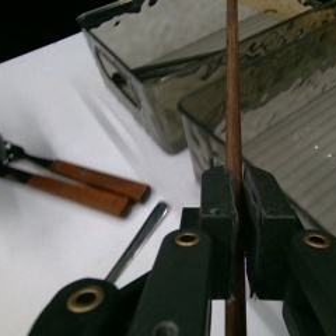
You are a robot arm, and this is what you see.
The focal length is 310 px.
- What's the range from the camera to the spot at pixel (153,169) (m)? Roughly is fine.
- about 0.26 metres
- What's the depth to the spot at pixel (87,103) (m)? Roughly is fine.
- about 0.35 metres
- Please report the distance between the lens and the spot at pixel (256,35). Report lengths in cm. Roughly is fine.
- about 23 centimetres
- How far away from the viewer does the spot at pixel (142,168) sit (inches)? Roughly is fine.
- about 11 inches
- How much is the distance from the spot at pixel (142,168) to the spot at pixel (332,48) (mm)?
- about 201 millimetres
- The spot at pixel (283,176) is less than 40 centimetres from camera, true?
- yes
